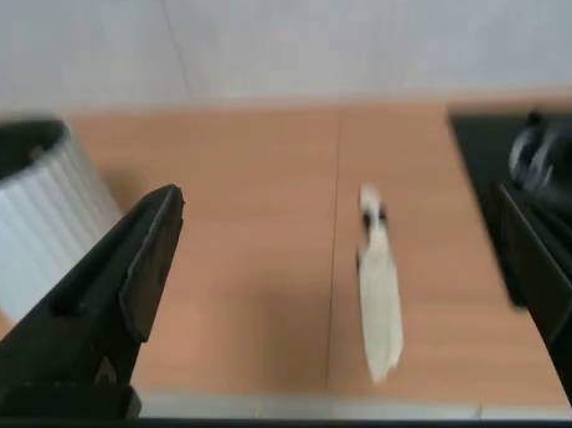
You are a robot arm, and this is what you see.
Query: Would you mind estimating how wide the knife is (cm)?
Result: Roughly 4.3 cm.
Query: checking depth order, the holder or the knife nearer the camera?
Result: The holder.
